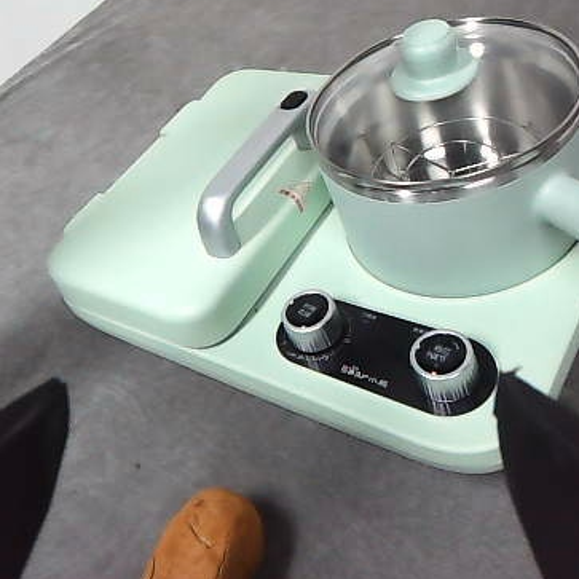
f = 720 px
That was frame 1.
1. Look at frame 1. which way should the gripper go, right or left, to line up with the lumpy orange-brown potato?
Left
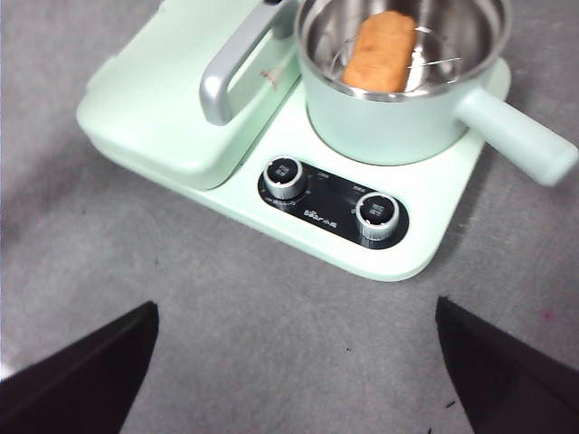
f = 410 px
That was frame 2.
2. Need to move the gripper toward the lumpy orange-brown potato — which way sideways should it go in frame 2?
Right
